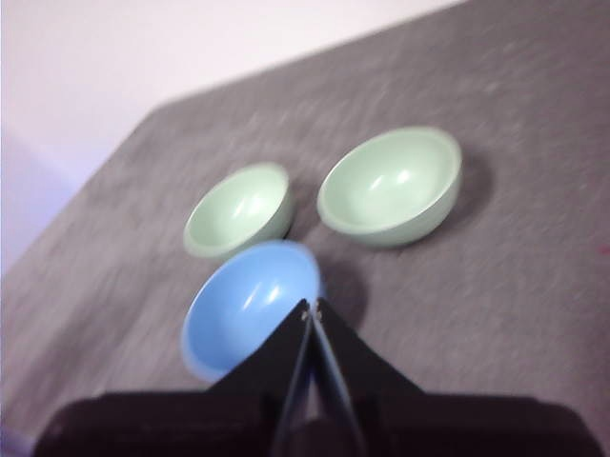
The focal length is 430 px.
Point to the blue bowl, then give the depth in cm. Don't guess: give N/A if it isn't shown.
(250, 307), 43.1cm

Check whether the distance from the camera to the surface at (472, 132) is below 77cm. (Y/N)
Y

